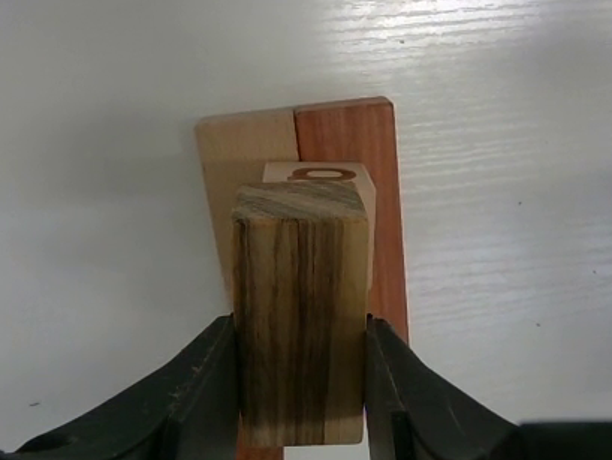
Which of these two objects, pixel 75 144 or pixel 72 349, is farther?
pixel 72 349

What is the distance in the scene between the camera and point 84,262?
0.667 feet

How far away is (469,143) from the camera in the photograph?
7.56 inches

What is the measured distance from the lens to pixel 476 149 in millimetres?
193

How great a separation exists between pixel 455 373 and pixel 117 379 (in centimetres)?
12.8

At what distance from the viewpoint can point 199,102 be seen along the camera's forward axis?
0.611 ft

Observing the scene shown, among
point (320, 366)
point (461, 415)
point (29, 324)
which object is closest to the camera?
point (461, 415)

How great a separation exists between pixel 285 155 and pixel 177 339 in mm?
83

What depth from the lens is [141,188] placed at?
195 mm

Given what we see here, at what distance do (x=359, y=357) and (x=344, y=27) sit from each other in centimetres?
10.2

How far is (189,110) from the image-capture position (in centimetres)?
18.7

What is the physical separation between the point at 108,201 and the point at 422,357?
125 millimetres

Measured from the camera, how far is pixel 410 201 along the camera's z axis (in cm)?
19.9

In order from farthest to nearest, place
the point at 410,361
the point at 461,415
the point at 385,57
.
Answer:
the point at 385,57
the point at 410,361
the point at 461,415

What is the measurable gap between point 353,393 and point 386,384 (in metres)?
0.04

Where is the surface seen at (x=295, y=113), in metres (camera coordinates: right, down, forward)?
(-0.003, -0.034, 0.175)

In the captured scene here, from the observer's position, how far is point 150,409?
8.6 centimetres

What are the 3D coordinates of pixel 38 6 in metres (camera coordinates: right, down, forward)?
(-0.078, -0.065, 0.176)

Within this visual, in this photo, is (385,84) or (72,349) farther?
(72,349)

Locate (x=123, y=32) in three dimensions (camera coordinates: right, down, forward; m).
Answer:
(-0.054, -0.059, 0.179)

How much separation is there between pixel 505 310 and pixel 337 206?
0.373 ft

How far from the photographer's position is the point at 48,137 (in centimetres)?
18.9

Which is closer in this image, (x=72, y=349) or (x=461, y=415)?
(x=461, y=415)
